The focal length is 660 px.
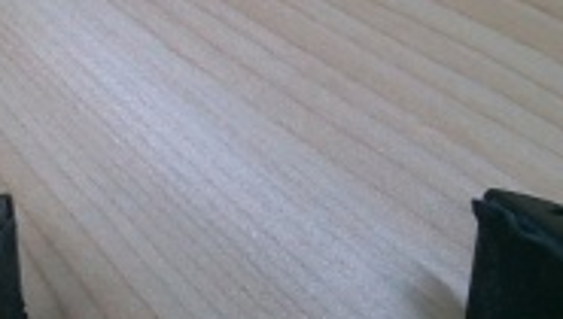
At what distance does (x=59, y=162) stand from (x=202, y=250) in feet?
0.10

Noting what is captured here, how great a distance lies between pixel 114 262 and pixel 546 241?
0.06 metres

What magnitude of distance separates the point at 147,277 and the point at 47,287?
16 mm

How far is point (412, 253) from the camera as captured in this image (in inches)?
4.50

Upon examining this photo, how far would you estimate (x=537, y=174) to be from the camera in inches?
4.97

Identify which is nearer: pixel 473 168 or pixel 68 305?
pixel 68 305

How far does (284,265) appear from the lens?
0.361 feet

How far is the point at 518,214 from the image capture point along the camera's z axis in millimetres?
86

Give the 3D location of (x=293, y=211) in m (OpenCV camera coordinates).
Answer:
(0.002, 0.009, 0.116)

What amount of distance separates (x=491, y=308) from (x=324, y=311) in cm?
2.6

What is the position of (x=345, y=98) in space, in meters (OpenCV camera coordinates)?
(0.012, -0.012, 0.130)

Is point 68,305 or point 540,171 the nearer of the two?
point 68,305

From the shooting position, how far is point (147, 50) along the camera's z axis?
0.431 ft

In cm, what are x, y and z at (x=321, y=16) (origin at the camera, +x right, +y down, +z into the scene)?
(0.8, -3.0, 14.1)

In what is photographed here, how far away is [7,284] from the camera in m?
0.08

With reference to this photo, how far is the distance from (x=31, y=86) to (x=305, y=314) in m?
0.07

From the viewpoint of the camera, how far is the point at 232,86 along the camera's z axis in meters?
0.13

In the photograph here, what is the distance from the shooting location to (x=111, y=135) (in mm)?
119

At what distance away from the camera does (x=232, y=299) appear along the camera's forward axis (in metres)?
0.10
